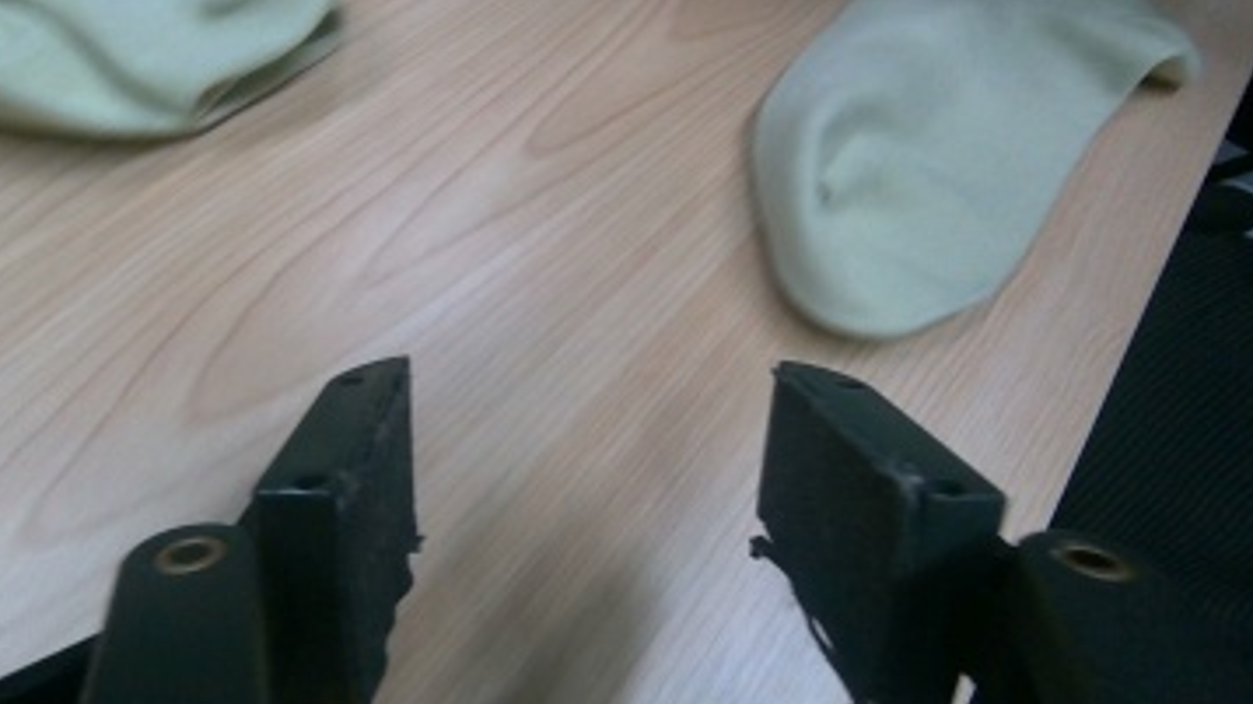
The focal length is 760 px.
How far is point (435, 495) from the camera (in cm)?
12.5
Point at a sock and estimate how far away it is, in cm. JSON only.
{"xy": [936, 110], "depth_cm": 18.4}
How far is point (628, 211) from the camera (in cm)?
16.1
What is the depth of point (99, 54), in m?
0.146
